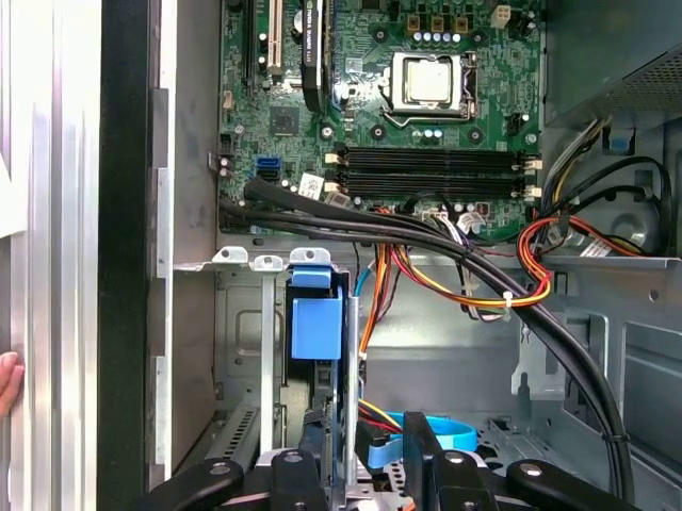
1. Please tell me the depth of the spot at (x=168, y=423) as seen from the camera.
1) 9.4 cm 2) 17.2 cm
2
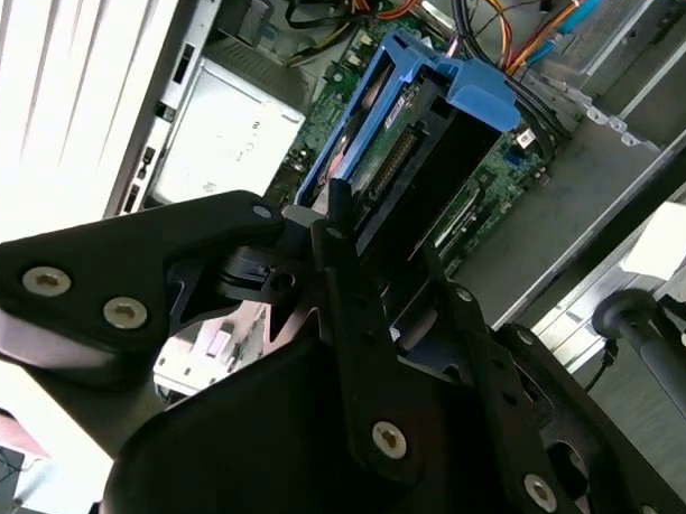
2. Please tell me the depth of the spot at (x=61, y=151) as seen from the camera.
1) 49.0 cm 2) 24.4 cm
1
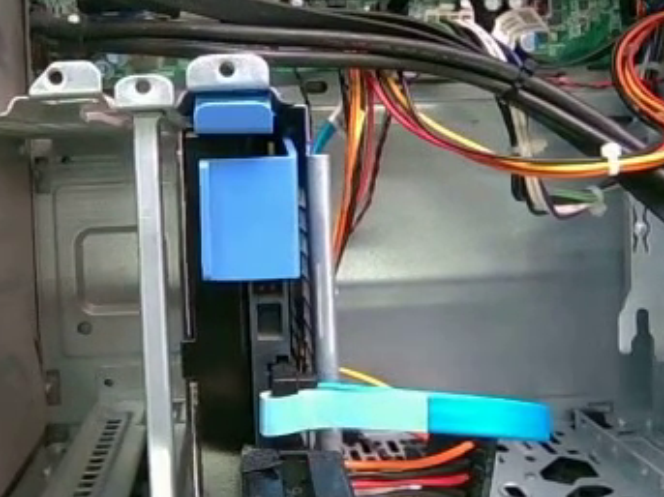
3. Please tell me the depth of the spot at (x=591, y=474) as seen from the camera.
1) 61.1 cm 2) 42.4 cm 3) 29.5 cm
3
